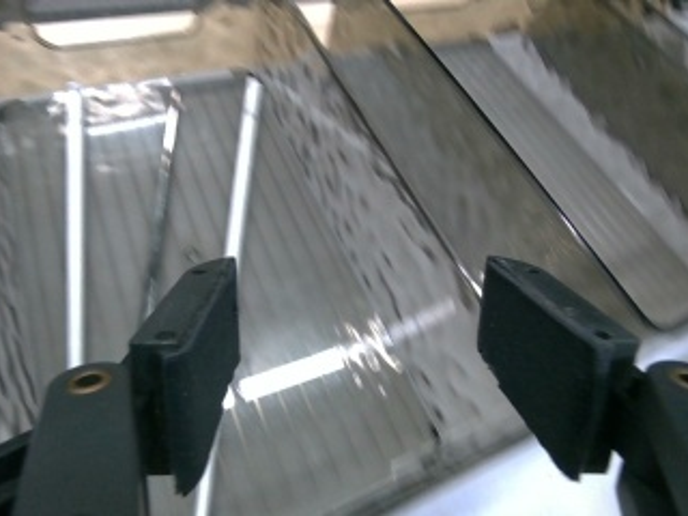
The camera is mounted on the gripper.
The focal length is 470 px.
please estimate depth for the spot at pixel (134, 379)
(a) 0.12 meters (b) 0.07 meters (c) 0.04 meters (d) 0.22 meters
(b)
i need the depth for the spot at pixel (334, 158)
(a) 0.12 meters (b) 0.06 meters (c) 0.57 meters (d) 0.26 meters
(d)
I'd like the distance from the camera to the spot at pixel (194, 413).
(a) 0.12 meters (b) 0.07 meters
(b)
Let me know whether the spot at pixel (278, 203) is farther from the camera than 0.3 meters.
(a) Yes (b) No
(b)
